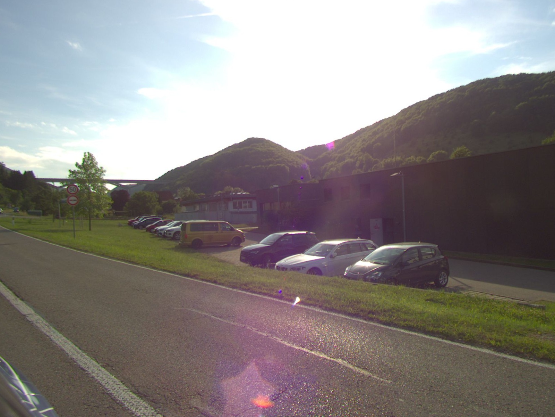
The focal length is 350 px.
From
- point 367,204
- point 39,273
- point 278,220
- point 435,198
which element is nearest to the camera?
point 39,273

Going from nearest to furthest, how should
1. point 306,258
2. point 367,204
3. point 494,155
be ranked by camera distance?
point 306,258 < point 494,155 < point 367,204

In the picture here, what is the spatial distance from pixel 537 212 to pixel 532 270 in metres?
4.51

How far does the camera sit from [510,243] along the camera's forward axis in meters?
18.3

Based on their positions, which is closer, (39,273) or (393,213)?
(39,273)

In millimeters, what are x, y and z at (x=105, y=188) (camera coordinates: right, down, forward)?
(-17964, -2006, 37199)

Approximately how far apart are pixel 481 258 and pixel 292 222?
19007mm

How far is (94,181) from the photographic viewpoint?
118 feet

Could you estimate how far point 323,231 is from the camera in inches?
1312

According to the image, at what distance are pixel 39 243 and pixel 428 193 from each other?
22.4m

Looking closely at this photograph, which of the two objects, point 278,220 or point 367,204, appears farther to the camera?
point 278,220

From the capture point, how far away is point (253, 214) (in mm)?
56055

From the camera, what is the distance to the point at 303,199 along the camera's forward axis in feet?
121

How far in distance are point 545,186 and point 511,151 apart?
2445 mm

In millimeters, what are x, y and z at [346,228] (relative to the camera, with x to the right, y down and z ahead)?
(6132, 1708, 30433)

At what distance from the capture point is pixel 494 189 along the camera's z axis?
18.9 m

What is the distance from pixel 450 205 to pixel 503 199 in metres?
3.25

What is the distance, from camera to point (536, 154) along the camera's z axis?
17.0 meters

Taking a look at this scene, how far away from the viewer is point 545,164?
16.6 m

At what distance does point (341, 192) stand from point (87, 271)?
24534 mm

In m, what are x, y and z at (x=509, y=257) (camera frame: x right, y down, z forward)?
(12.62, 2.57, 18.25)

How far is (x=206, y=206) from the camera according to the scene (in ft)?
245

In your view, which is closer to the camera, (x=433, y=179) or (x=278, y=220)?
(x=433, y=179)
